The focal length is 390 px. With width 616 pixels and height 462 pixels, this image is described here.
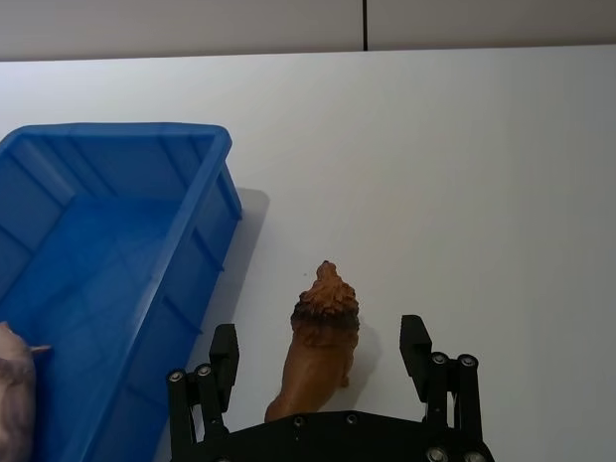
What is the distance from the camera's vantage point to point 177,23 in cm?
45.5

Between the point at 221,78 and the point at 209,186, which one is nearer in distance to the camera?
the point at 209,186

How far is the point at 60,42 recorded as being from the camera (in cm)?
50.4

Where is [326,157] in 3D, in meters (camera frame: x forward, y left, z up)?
(0.335, -0.016, 0.063)

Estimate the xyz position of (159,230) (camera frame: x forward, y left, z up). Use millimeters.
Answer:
(307, 116, 1)

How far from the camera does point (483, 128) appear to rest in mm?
329

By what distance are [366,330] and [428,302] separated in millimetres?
43

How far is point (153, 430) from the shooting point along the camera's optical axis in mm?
205

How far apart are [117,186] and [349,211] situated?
192mm

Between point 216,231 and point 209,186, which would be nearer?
point 209,186

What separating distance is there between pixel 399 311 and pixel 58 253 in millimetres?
263

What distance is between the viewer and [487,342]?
8.82 inches

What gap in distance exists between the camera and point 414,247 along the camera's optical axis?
0.883 ft

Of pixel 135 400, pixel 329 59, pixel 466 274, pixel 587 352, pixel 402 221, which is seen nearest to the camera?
pixel 135 400

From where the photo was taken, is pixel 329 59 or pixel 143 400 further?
pixel 329 59

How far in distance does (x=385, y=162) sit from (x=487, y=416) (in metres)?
0.197

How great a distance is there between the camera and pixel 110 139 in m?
0.281

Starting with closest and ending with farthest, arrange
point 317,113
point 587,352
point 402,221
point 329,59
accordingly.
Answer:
point 587,352, point 402,221, point 317,113, point 329,59

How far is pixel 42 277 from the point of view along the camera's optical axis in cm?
29.3

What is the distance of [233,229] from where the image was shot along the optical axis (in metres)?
0.297

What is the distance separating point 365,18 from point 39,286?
0.394 meters

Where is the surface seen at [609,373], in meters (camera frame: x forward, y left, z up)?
(0.205, -0.160, -0.075)

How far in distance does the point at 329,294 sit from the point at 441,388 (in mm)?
61
